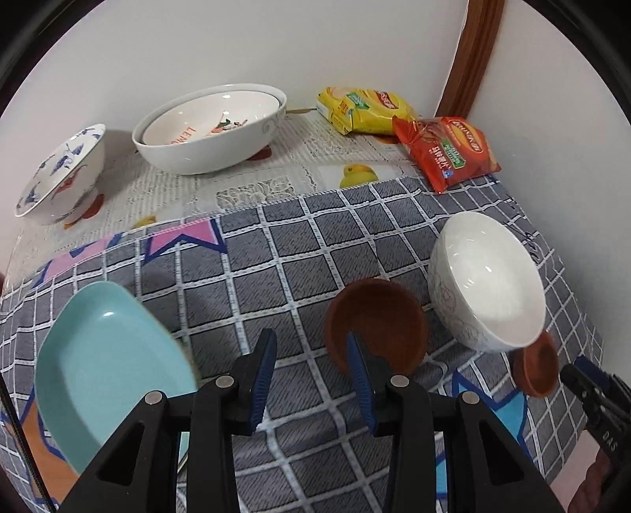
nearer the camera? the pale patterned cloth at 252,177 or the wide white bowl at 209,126 pale patterned cloth
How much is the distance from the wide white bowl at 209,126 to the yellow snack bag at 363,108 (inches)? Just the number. 8.9
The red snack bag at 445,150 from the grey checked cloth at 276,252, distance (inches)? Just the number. 9.8
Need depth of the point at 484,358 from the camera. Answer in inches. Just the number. 6.6
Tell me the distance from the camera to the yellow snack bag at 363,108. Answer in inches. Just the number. 11.1
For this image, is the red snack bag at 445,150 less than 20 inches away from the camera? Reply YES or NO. YES.
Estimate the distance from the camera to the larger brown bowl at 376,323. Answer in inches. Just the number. 6.6
